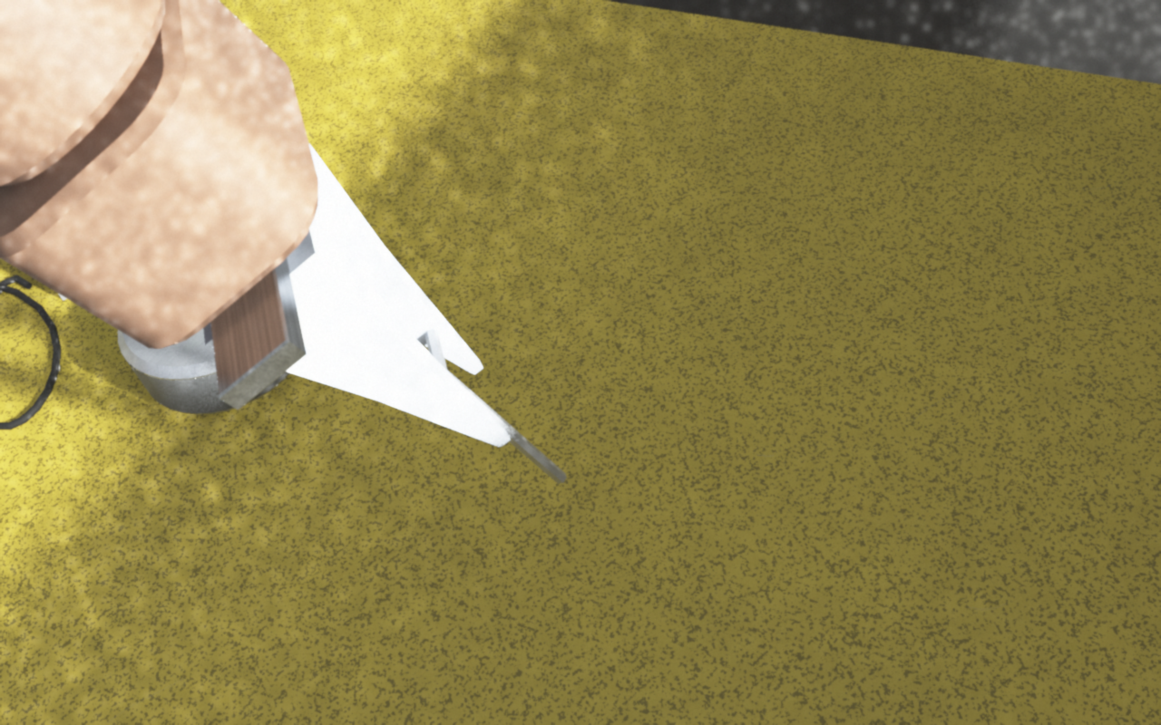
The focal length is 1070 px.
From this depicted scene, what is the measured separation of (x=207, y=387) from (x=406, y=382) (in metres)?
0.241

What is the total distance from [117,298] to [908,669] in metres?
0.300

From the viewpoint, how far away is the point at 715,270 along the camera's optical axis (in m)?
0.530

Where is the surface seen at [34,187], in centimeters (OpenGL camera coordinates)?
(-11.1, 3.6, -21.6)

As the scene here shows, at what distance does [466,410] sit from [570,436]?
0.571 ft

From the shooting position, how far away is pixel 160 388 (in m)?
0.495

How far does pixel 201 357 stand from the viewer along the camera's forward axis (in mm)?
486

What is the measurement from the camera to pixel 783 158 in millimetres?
577

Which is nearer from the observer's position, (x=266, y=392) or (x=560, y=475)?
(x=560, y=475)

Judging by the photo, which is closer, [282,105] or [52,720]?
[282,105]

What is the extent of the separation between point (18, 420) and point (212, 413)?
0.100 meters

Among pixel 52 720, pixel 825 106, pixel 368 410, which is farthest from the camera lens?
pixel 825 106

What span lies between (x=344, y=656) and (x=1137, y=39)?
2.087ft

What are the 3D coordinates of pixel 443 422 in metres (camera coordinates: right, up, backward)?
(-0.039, -0.017, -0.305)

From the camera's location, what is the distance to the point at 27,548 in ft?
1.552

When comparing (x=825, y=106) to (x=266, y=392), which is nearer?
(x=266, y=392)

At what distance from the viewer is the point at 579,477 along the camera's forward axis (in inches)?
18.16

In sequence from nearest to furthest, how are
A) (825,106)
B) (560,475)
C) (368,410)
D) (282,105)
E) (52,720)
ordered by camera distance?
1. (282,105)
2. (560,475)
3. (52,720)
4. (368,410)
5. (825,106)

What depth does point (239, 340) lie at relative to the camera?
227mm

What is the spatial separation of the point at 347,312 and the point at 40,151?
0.245 feet

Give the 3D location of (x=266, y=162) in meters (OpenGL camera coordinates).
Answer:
(-0.065, 0.042, -0.222)

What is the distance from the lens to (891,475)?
44.3 centimetres

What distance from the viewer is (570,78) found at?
0.648m
